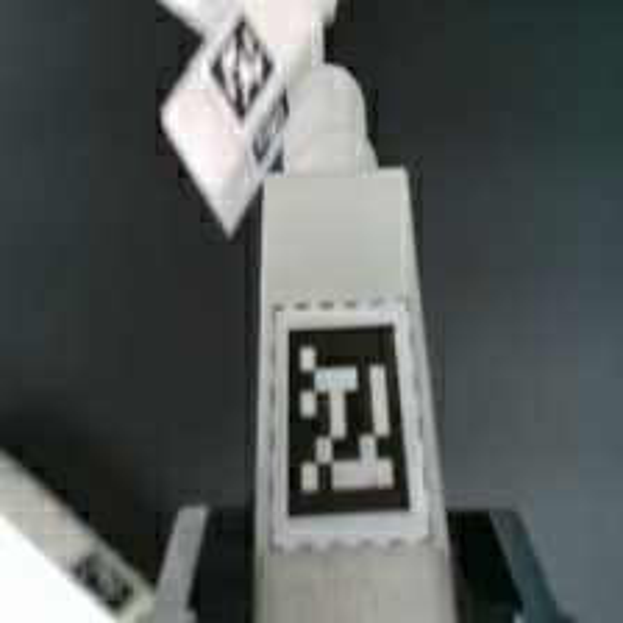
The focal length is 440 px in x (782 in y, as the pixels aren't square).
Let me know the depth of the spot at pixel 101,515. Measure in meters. The depth is 0.193 m.
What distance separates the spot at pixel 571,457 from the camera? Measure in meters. Looks like 0.190 m.
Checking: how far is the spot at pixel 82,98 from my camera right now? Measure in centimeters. About 20.3 cm.
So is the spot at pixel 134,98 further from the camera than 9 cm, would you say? yes
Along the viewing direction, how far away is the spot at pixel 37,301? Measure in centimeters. The depth is 19.8 cm.
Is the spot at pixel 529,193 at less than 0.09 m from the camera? no
